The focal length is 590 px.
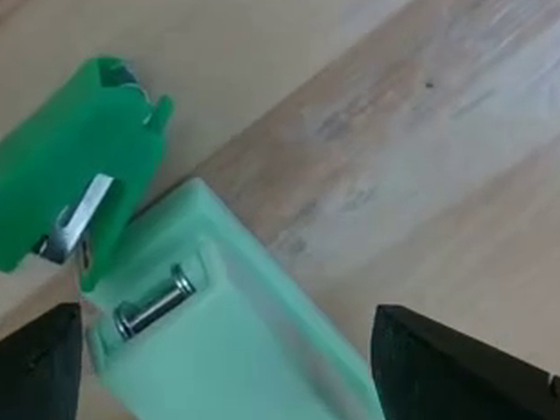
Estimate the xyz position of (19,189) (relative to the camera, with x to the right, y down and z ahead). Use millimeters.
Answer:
(-42, -3, 89)

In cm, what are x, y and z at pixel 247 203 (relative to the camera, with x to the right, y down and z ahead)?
(-0.7, -0.1, 12.2)

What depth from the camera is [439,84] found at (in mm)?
121

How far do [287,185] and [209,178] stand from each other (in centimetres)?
1.6

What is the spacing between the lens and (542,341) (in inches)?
6.82

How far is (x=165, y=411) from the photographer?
95mm

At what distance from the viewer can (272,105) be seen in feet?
0.369

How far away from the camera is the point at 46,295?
0.393 ft

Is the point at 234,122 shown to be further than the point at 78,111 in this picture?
Yes

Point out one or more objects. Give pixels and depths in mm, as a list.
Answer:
- mint stapler (260, 381): 95 mm

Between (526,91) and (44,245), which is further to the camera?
(526,91)

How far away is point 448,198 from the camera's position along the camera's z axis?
0.137 meters

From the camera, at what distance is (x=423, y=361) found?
0.093 m

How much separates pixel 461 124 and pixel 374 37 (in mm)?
29

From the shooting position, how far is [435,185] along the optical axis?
134 millimetres

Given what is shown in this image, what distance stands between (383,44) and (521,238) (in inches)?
2.51

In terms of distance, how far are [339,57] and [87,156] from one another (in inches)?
1.97

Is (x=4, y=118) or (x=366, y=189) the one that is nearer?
(x=4, y=118)
